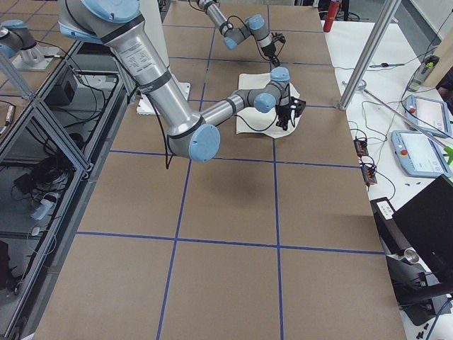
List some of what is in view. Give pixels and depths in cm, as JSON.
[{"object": "grabber reach tool", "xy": [362, 85], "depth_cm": 171.3}, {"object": "green strap wristwatch", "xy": [382, 64], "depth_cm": 186.6}, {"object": "aluminium frame post", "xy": [388, 12], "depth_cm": 101.1}, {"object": "red cylinder bottle", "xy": [333, 11], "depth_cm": 198.8}]
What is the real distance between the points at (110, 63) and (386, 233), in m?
1.455
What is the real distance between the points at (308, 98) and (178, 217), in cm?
99.6
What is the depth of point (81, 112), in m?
2.450
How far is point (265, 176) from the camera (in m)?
1.196
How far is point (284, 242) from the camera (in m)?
1.015
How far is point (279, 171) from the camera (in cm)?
121.0
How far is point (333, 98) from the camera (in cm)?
149.6
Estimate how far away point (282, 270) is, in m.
0.955
